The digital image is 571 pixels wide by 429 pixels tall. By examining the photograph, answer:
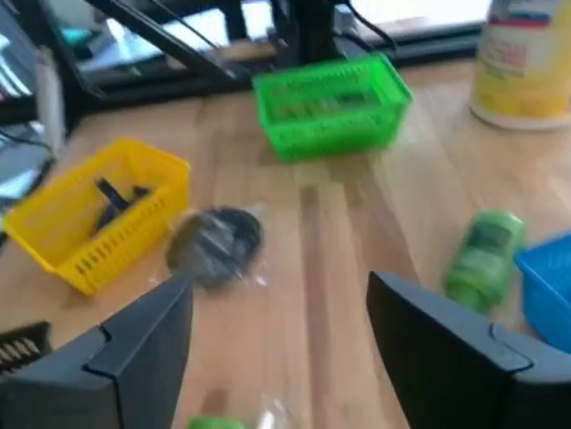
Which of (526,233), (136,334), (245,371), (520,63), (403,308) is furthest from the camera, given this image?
(520,63)

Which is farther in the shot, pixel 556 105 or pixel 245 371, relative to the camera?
pixel 556 105

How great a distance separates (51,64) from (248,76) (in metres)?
0.268

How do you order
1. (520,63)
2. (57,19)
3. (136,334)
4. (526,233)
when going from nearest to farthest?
(136,334) → (526,233) → (520,63) → (57,19)

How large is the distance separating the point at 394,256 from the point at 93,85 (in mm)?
516

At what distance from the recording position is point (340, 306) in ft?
1.048

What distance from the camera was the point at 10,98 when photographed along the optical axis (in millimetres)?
621

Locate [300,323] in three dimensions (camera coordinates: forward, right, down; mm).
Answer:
(312, 11, 81)

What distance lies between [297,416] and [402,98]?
0.312 metres

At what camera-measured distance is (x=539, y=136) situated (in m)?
0.436

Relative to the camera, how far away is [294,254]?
361 mm

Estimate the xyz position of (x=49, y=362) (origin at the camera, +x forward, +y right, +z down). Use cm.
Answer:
(5.7, -3.4, 2.2)

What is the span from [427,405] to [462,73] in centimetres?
54.7

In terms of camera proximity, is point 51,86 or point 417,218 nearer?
point 417,218

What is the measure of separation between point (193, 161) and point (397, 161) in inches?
8.91

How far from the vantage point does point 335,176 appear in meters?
0.431

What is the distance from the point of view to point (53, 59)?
539 mm

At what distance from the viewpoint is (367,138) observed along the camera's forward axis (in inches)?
17.48

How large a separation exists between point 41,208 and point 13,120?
1.114 ft

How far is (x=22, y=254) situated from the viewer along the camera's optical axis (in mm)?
400

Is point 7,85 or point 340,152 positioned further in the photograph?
point 7,85

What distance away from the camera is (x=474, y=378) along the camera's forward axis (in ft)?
0.223

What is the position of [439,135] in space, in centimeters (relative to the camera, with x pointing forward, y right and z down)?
(45.9, 16.3, -8.4)
